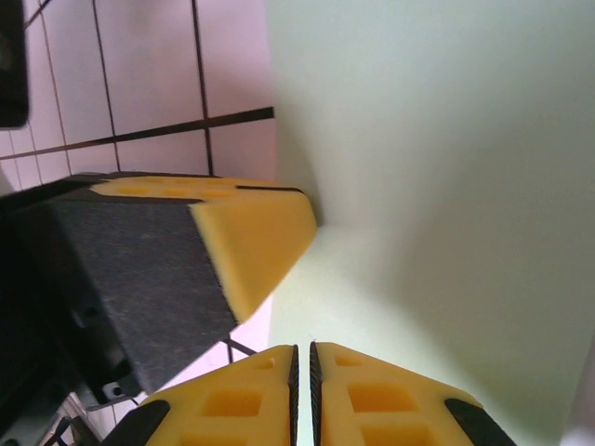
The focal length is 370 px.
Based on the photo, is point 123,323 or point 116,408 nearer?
point 123,323

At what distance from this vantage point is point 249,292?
0.098 metres

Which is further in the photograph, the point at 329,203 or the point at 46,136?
the point at 46,136

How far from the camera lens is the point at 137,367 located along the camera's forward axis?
9.8cm

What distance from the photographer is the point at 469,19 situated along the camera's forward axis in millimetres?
80

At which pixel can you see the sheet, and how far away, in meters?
(446, 185), 0.090 meters

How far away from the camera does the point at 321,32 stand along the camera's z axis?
10.7 cm

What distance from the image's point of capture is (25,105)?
11.9 cm

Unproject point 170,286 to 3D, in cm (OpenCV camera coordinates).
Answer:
(-3.2, 1.5, 9.3)

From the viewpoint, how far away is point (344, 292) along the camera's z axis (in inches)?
4.69

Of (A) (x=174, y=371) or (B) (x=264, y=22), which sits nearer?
(A) (x=174, y=371)

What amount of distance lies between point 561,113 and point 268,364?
0.078 m

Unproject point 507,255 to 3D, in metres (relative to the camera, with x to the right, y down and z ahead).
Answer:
(0.048, 0.007, 0.084)

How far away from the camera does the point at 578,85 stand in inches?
2.74

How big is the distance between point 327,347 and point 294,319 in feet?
0.181

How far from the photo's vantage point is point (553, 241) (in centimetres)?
7.7

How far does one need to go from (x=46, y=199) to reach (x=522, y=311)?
13.3 cm

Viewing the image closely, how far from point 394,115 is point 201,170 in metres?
0.096
